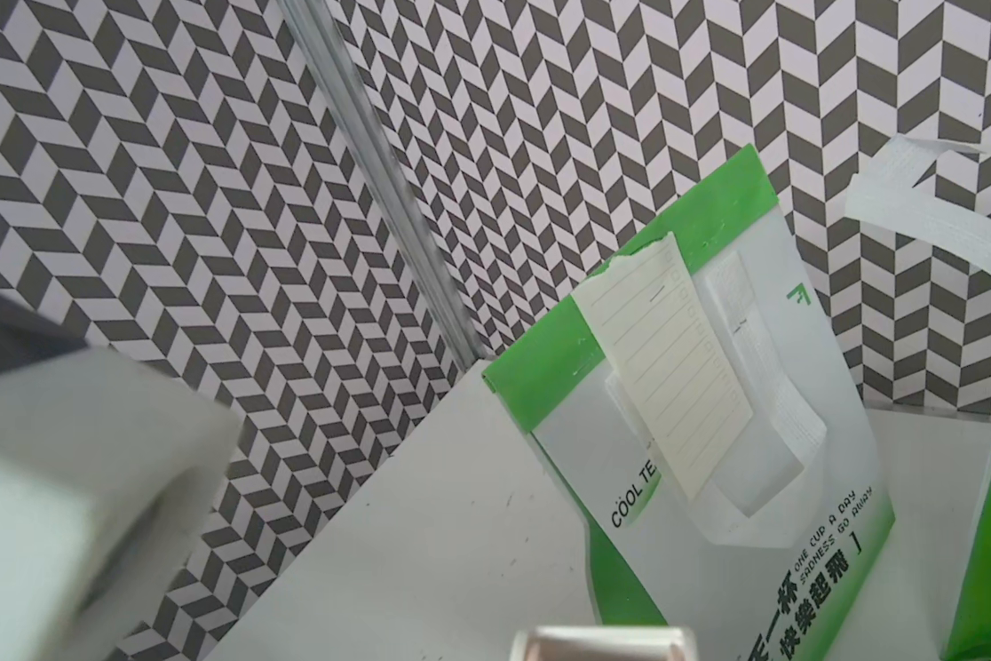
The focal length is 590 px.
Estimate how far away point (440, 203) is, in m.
0.680
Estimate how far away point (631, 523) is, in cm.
27.4
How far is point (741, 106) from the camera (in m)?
0.435
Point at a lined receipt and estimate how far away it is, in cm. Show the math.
Location: (637, 301)
Edge pixels: (618, 256), (726, 452)
Span in the image = sqrt((726 - 618)^2 + (452 - 256)^2) = 224 px
Physical span: about 11.0 cm
Depth = focal length * physical span / span in the image = 590 * 11.0 / 224 = 29.0 cm
